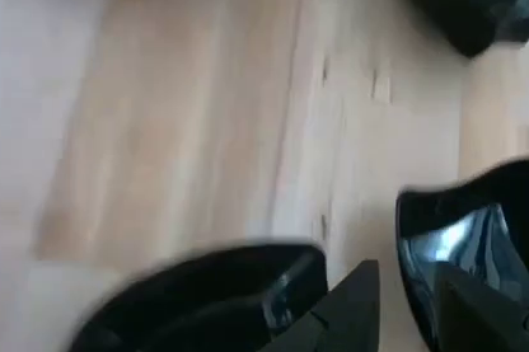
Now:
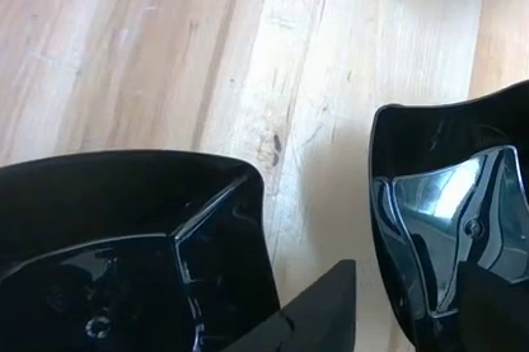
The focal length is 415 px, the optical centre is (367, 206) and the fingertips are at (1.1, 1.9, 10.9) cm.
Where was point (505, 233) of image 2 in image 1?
[500, 270]
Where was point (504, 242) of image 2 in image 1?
[501, 277]
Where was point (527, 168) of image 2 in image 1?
[509, 219]
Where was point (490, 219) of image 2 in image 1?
[486, 260]
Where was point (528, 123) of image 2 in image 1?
[505, 190]
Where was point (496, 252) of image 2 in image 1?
[496, 285]
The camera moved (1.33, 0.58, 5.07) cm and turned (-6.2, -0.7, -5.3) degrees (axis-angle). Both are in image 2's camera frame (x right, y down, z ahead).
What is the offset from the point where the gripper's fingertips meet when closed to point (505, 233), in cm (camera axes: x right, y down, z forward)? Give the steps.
Same point in image 1: (500, 270)
Lens distortion: small
Without the rotation = (500, 270) rotated by (6.2, 0.7, 5.3) degrees = (500, 237)
Shift in x = 500 − 505 = -5 px, too small to triangulate
Depth by eye ≈ 13.2 cm
Right of the camera = (x − centre x) × depth ÷ focal length = (505 − 367) × 13.2 ÷ 415 = 4.4 cm
Down from the camera = (y − centre y) × depth ÷ focal length = (233 − 206) × 13.2 ÷ 415 = 0.9 cm
From the fingertips = (right, down, depth) − fingertips = (4.4, 0.9, 13.2) − (1.1, 1.9, 10.9) = (3.3, -1.0, 2.3) cm
If I closed now, would that point be between the fingertips? no
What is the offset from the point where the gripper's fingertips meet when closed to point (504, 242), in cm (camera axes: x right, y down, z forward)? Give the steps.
Same point in image 1: (501, 277)
Lens distortion: small
Without the rotation = (501, 277) rotated by (6.2, 0.7, 5.3) degrees = (500, 244)
Shift in x = 500 − 504 = -4 px, too small to triangulate
Depth by eye ≈ 13.1 cm
Right of the camera = (x − centre x) × depth ÷ focal length = (504 − 367) × 13.1 ÷ 415 = 4.3 cm
Down from the camera = (y − centre y) × depth ÷ focal length = (242 − 206) × 13.1 ÷ 415 = 1.1 cm
From the fingertips = (right, down, depth) − fingertips = (4.3, 1.1, 13.1) − (1.1, 1.9, 10.9) = (3.2, -0.8, 2.2) cm
If I closed now, would that point be between the fingertips? no
